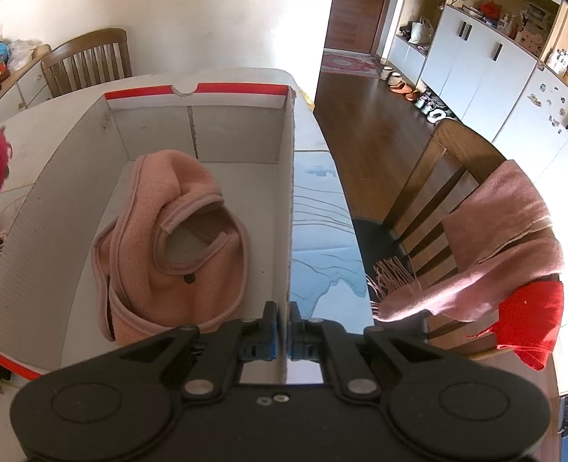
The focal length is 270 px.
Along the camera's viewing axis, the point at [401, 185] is 1.4 m out.
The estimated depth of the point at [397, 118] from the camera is 1.8 m.
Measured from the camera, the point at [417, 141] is 1.7 m away.
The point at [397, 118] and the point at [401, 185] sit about 0.8 m from each other.
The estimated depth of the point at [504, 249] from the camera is 0.4 m.
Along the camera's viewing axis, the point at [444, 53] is 1.5 m out.
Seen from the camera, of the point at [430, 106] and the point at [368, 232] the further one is the point at [430, 106].
